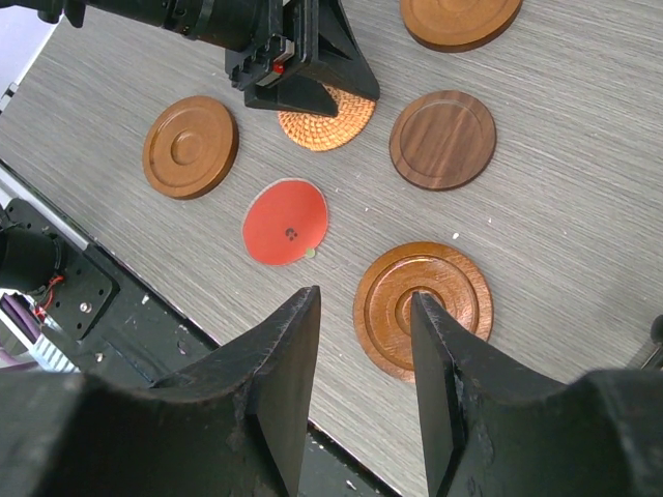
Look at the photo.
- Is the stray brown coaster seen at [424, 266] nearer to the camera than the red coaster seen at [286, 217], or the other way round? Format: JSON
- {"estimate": "stray brown coaster"}
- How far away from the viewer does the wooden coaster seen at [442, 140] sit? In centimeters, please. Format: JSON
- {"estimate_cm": 37.6}
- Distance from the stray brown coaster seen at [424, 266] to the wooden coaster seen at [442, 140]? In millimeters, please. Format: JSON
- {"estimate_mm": 109}
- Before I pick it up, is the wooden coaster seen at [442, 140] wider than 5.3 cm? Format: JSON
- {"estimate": true}
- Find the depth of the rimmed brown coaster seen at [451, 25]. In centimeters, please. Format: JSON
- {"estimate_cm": 39.3}
